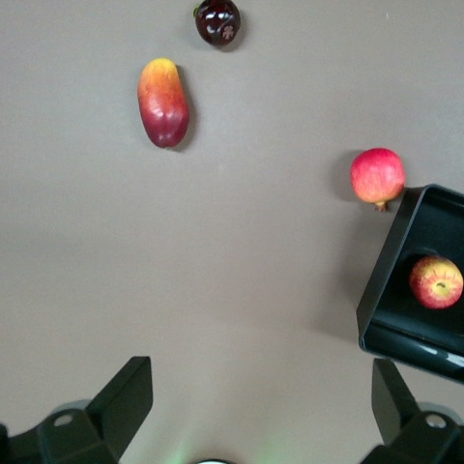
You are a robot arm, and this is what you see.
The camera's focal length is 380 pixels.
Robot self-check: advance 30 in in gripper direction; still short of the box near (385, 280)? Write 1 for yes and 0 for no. 0
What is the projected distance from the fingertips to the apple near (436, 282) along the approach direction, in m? 0.362 m
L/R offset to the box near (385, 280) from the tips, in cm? right by 14.2 cm
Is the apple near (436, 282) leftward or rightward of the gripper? right
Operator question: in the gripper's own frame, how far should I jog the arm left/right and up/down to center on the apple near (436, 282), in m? right by 0.223 m; down by 0.035 m
